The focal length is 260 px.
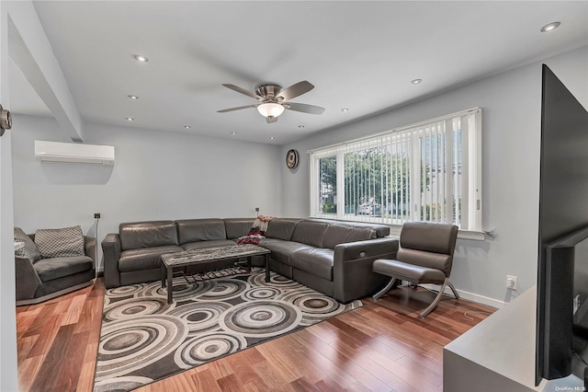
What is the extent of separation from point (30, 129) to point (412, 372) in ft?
18.2

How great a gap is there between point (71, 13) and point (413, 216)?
3910 mm

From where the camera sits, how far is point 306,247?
3.92 m

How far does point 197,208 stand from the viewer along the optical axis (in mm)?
5230

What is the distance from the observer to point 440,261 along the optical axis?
2.84 meters

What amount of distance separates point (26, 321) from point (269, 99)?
3.32 meters

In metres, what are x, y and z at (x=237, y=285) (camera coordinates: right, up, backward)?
(-0.78, -1.24, -3.61)

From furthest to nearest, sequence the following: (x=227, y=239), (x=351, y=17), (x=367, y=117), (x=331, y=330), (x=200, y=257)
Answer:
(x=227, y=239)
(x=367, y=117)
(x=200, y=257)
(x=331, y=330)
(x=351, y=17)

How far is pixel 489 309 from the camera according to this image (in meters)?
2.77

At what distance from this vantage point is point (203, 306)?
2920 mm

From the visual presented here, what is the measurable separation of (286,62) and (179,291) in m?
3.03

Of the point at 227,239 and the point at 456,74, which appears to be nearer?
the point at 456,74

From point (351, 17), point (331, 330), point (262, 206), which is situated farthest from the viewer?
point (262, 206)

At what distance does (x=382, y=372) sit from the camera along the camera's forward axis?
5.98 ft

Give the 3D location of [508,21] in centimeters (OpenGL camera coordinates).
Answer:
(156, 127, -190)

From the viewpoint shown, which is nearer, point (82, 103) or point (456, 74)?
point (456, 74)

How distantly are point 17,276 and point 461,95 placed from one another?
550 cm

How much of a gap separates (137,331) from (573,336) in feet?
9.52

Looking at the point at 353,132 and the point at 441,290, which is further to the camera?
the point at 353,132

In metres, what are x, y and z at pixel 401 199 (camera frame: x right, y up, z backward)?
(1.52, -0.05, -3.70)

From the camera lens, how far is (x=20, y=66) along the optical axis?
1854mm

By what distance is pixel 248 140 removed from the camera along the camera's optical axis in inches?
224

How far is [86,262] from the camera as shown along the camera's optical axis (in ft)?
11.8
